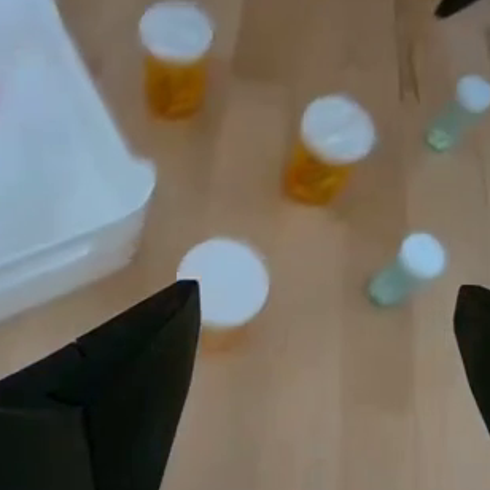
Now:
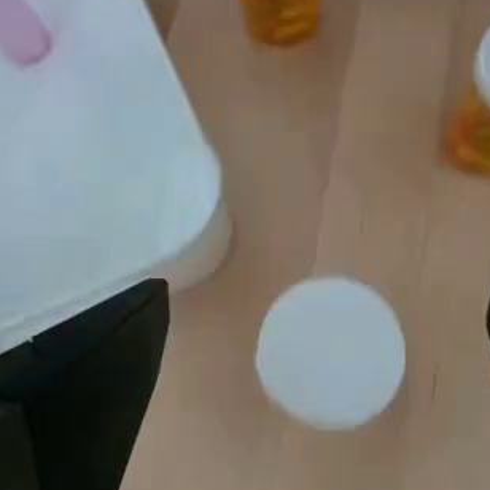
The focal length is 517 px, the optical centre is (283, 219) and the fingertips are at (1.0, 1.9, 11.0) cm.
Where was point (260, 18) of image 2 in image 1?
[157, 98]
